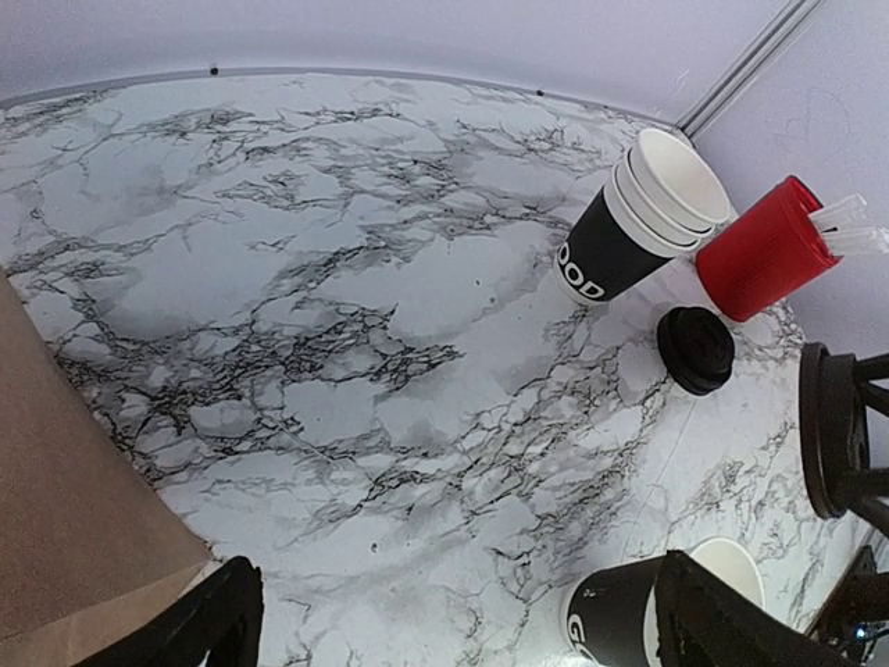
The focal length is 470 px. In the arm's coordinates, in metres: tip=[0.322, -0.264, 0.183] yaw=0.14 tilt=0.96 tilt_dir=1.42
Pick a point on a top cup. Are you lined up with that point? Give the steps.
Top cup: at (709, 207)
Where the gripper would land if lowered straight down: (340, 570)
Gap right in the image ~ 0.213 m
Gap up in the image ~ 0.223 m
Image right, in the arm's axes = (cos(yaw), sin(yaw)) = (cos(0.14), sin(0.14)) = (0.990, 0.140)
Image up, in the arm's axes = (-sin(yaw), cos(yaw)) = (-0.140, 0.990)
Move = gap right * image right + gap up * image up = 0.213 * (0.990, 0.140) + 0.223 * (-0.140, 0.990) = (0.180, 0.251) m
Goal = tip + move = (0.322, -0.264) + (0.180, 0.251) = (0.502, -0.013) m
Distance to move = sqrt(0.180**2 + 0.251**2) = 0.309 m
Lined up (within 0.02 m)? 0.309 >= 0.02, so no
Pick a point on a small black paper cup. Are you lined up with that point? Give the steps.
Small black paper cup: at (609, 250)
Where the gripper would land if lowered straight down: (340, 570)
Gap right in the image ~ 0.166 m
Gap up in the image ~ 0.215 m
Image right, in the arm's axes = (cos(yaw), sin(yaw)) = (cos(0.14), sin(0.14)) = (0.990, 0.140)
Image up, in the arm's axes = (-sin(yaw), cos(yaw)) = (-0.140, 0.990)
Move = gap right * image right + gap up * image up = 0.166 * (0.990, 0.140) + 0.215 * (-0.140, 0.990) = (0.134, 0.236) m
Goal = tip + move = (0.322, -0.264) + (0.134, 0.236) = (0.456, -0.028) m
Distance to move = sqrt(0.134**2 + 0.236**2) = 0.271 m
Lined up (within 0.02 m)? 0.271 >= 0.02, so no
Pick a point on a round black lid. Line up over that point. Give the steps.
Round black lid: at (696, 343)
Where the gripper would land if lowered straight down: (340, 570)
Gap right in the image ~ 0.300 m
Gap up in the image ~ 0.182 m
Image right, in the arm's axes = (cos(yaw), sin(yaw)) = (cos(0.14), sin(0.14)) = (0.990, 0.140)
Image up, in the arm's axes = (-sin(yaw), cos(yaw)) = (-0.140, 0.990)
Move = gap right * image right + gap up * image up = 0.300 * (0.990, 0.140) + 0.182 * (-0.140, 0.990) = (0.272, 0.222) m
Goal = tip + move = (0.322, -0.264) + (0.272, 0.222) = (0.594, -0.042) m
Distance to move = sqrt(0.272**2 + 0.222**2) = 0.351 m
Lined up before the move (within 0.02 m)? 0.351 >= 0.02, so no
